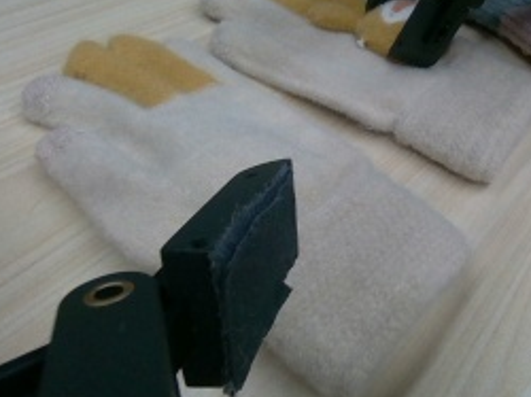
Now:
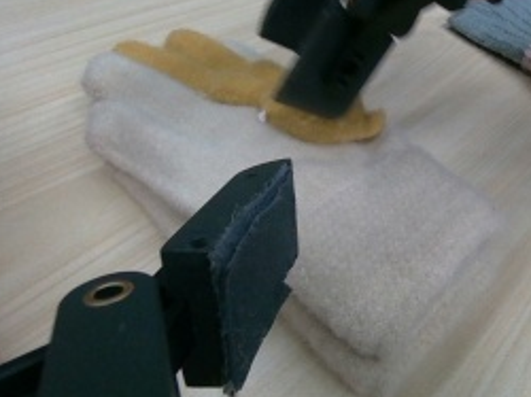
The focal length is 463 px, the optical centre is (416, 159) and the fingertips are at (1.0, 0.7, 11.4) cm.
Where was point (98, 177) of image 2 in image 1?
[28, 175]
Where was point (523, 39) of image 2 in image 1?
[498, 4]
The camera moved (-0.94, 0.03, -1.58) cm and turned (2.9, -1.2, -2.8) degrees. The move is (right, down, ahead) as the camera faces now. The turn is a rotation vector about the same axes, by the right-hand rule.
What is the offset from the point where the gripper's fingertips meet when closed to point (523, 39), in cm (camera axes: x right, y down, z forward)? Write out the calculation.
Match in image 1: (498, 4)
Lens distortion: small
Without the rotation = (498, 4) rotated by (-2.9, 1.2, 2.8) degrees = (514, 33)
Disparity in x = 514 - 523 = -9 px, too small to triangulate
Depth ≈ 30.5 cm
Right of the camera = (x - centre x) * depth / focal length = (523 - 416) * 30.5 / 463 = 7.0 cm
Down from the camera = (y - centre y) * depth / focal length = (39 - 159) * 30.5 / 463 = -7.9 cm
From the fingertips = (right, down, depth) - fingertips = (7.0, -7.9, 30.5) - (1.0, 0.7, 11.4) = (6.0, -8.6, 19.1) cm
Would closing now pinch that exact spot? no
